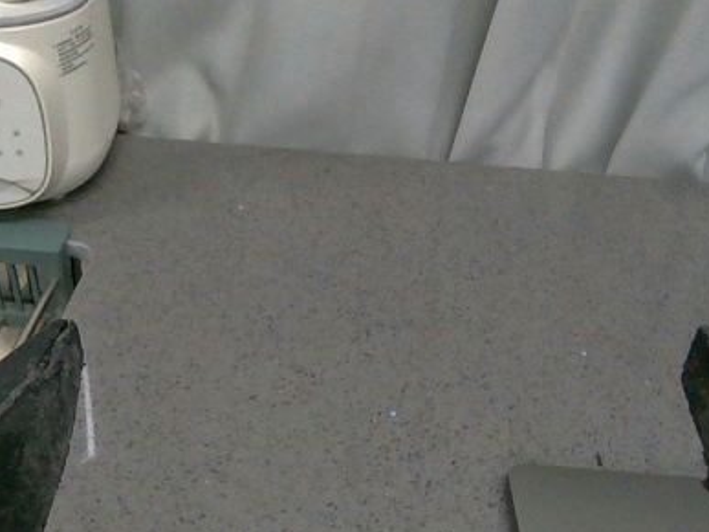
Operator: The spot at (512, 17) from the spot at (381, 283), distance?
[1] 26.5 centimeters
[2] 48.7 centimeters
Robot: [1]
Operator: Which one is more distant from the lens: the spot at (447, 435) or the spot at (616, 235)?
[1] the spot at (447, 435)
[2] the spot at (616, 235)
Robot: [2]
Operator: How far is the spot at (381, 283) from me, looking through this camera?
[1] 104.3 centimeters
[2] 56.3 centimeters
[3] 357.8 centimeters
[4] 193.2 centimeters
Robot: [2]
